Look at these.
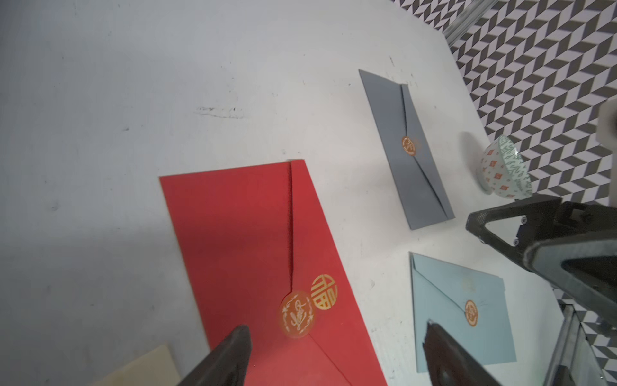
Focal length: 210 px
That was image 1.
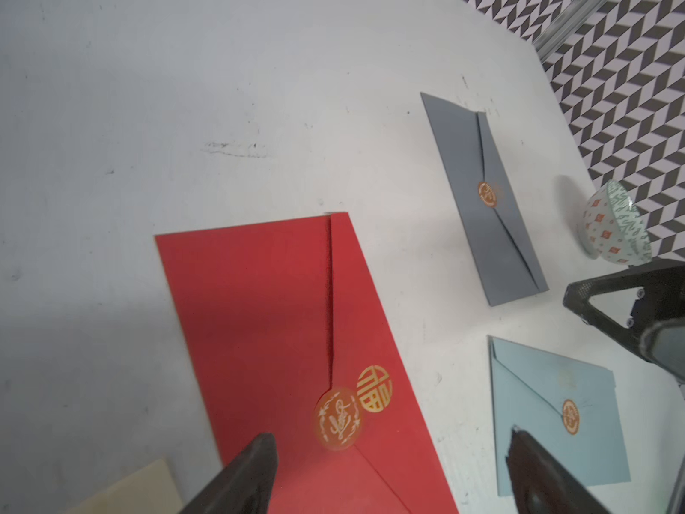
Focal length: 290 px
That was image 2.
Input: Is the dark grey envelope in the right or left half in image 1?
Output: Right.
